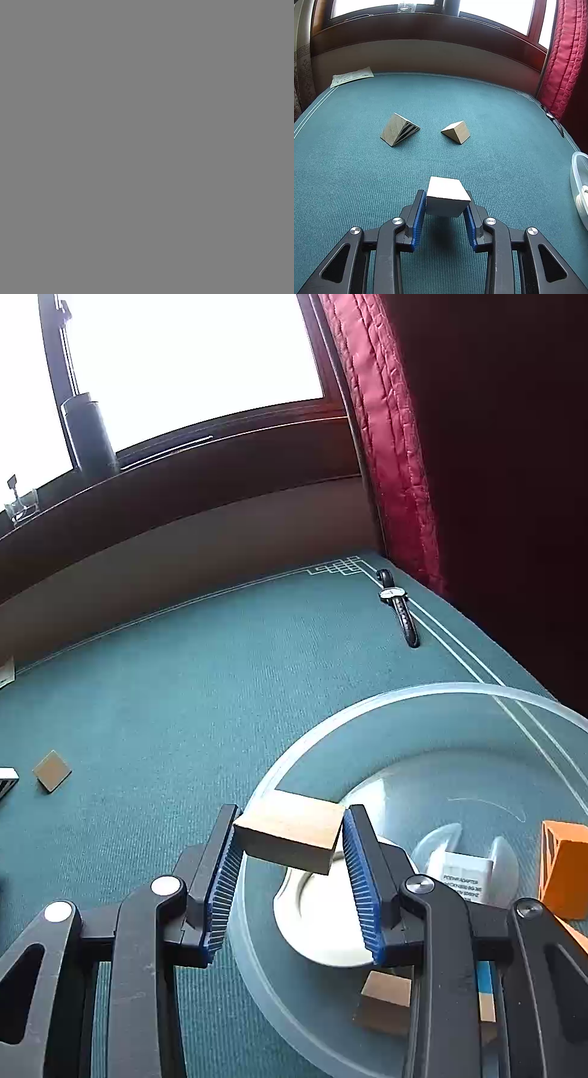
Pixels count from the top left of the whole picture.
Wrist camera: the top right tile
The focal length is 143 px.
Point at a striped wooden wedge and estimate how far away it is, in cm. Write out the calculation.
Position in the image: (399, 130)
Opposite edges: (390, 146), (407, 119)
Size in pixels = sqrt((407 - 390)^2 + (146 - 119)^2) = 32 px
Physical size: about 4.3 cm
Depth = focal length * physical size / size in pixels = 143 * 4.3 / 32 = 19.2 cm
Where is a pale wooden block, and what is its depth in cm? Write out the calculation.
Position in the image: (447, 197)
Opposite edges: (426, 195), (470, 200)
Size in pixels = sqrt((470 - 426)^2 + (200 - 195)^2) = 44 px
Physical size: about 3.0 cm
Depth = focal length * physical size / size in pixels = 143 * 3.0 / 44 = 9.8 cm
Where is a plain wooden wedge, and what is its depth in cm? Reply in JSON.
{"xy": [456, 132], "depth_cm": 20.7}
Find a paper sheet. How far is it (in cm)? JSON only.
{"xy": [351, 76], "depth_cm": 33.8}
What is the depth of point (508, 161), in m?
0.204
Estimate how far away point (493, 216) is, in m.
0.142
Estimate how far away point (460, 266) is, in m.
0.103
